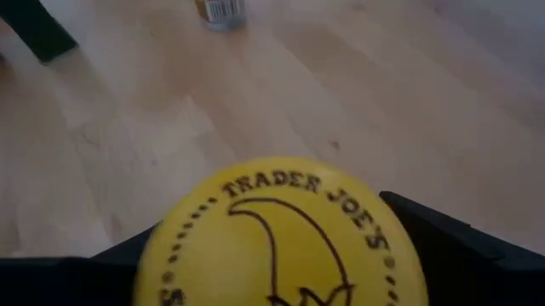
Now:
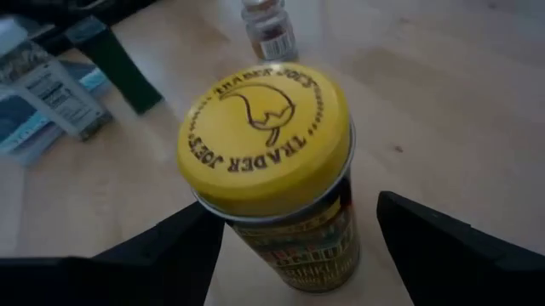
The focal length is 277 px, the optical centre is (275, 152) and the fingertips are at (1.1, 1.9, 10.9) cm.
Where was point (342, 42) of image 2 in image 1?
[295, 17]
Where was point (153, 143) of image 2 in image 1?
[63, 100]
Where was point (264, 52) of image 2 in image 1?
[209, 13]
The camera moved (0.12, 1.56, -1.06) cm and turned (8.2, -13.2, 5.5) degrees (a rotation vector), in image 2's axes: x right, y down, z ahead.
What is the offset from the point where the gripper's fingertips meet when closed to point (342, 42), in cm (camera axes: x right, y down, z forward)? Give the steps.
Same point in image 1: (295, 17)
Lens distortion: small
Corrected for the turn = (295, 17) rotated by (-8.2, 13.2, -5.5) degrees = (347, 55)
Parallax in y = 55 − 42 = 13 px
Pixels from centre = 55 − 152 = -97 px
Depth = (focal length × move down − pixels from centre × move ahead) / parallax = (277 × 1.56 − (-97) × (-1.06)) / 13 = (432.12 − 102.82) / 13 = 329.3 / 13 = 25.3 cm
Right of the camera = (x − centre x) × depth / focal length = (342 − 275) × 25.3 / 277 = 6.1 cm
Down from the camera = (y − centre y) × depth / focal length = (42 − 152) × 25.3 / 277 = -10.0 cm
Offset = (right, down, depth) − fingertips = (6.1, -10.0, 25.3) − (1.1, 1.9, 10.9) = (5.0, -11.9, 14.4) cm
Would closing now pinch that exact spot? no
